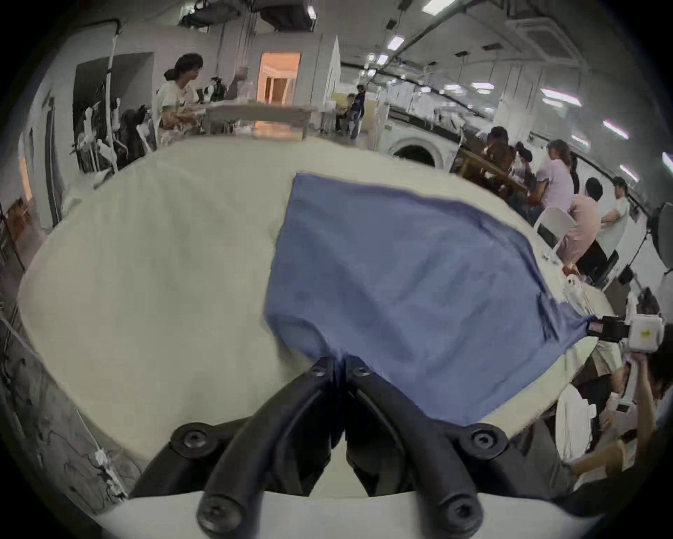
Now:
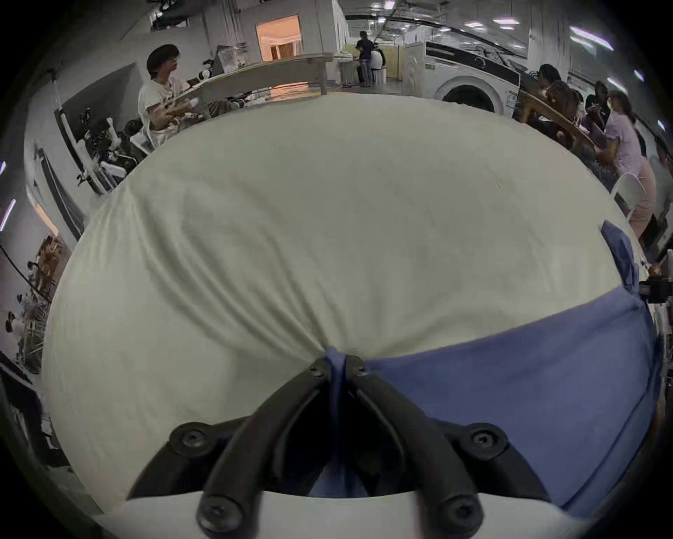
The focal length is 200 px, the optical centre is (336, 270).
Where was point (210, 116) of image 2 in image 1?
[210, 132]
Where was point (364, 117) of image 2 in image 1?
[327, 162]
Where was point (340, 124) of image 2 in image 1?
[313, 164]
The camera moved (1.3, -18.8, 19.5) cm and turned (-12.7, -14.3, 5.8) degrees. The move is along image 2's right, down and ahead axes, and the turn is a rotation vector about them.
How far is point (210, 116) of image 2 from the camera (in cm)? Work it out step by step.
In image 1: (210, 132)
Lens distortion: too large to triangulate
Estimated depth ≈ 84.5 cm
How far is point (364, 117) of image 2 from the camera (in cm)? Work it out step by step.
In image 1: (327, 162)
Lens distortion: too large to triangulate
Estimated depth ≈ 29.9 cm
